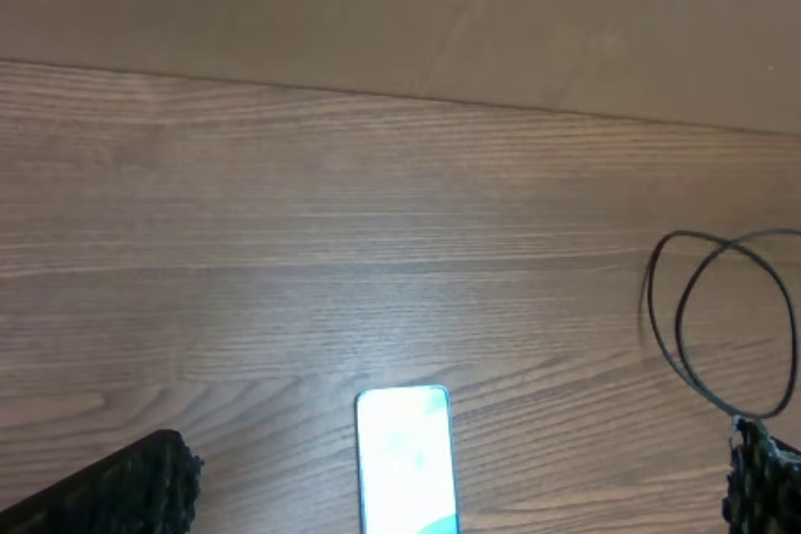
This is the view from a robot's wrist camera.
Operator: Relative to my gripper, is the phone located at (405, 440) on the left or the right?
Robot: Left, judging by the image.
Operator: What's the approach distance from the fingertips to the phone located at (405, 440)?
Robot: About 27.1 centimeters along the axis.
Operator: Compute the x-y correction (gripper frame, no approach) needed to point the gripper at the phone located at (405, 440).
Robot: Go 4.9 centimeters to the left and 25.7 centimeters down.
